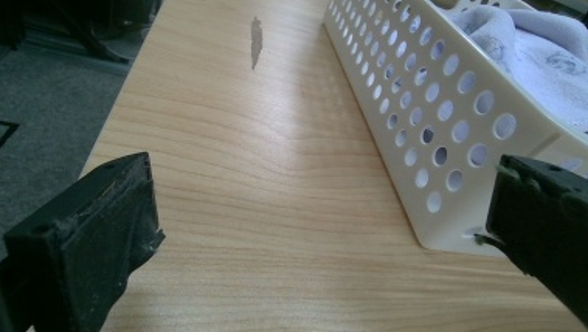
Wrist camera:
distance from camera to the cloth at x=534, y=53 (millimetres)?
209 mm
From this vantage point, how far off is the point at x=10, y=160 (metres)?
0.801 m
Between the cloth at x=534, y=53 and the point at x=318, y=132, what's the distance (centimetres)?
14.3 cm
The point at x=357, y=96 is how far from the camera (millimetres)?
242 mm
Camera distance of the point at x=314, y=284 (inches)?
5.1 in
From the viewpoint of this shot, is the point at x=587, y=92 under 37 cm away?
yes
